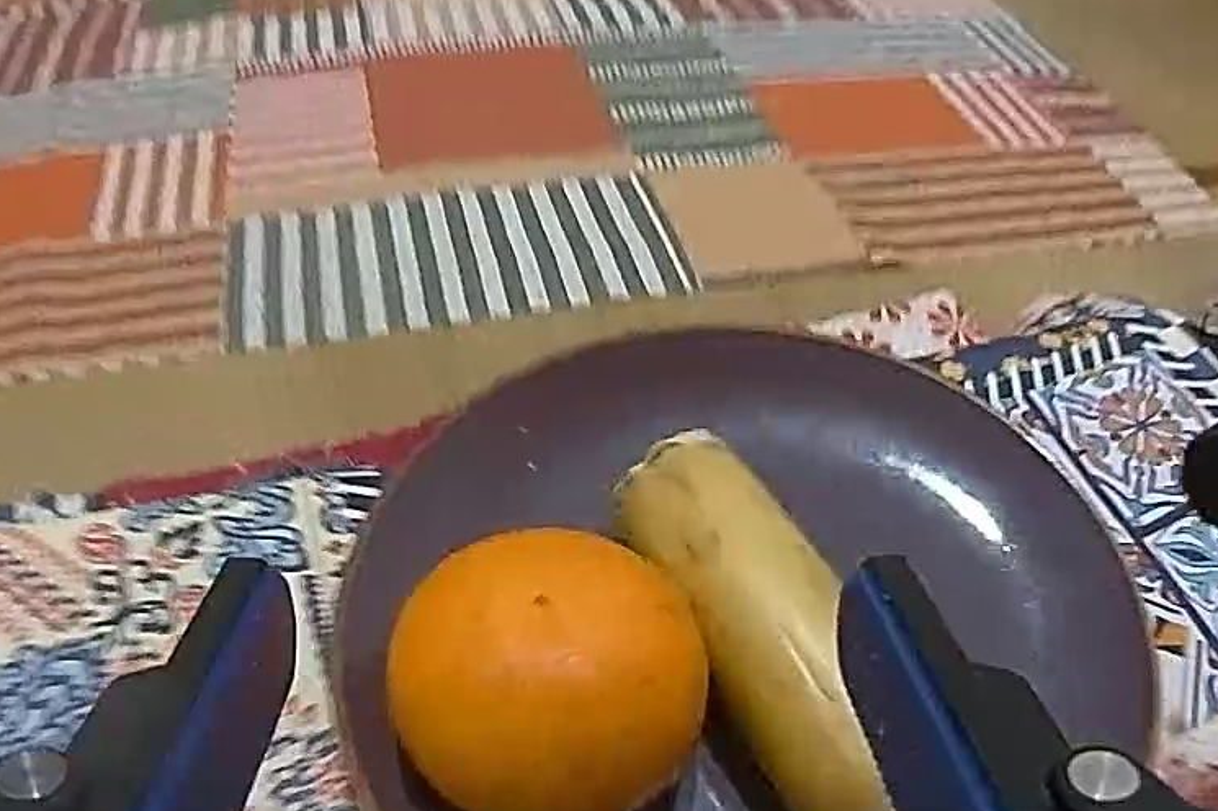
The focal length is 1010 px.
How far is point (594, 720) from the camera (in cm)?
17.0
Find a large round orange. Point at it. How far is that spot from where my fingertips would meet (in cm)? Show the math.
Where the fingertips would meet: pixel (570, 580), depth ≈ 13.1 cm
Large round orange: pixel (546, 661), depth ≈ 17.5 cm
Forward = object depth - fingertip depth = 17.5 - 13.1 = 4.4 cm
Right of the fingertips ≈ -0.4 cm
Down from the fingertips ≈ 2.8 cm
Straight-line distance = √(forward² + right² + down²) = √(4.4² + (-0.4)² + 2.8²) = 5.2 cm
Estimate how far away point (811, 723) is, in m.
0.185
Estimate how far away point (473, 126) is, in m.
0.757
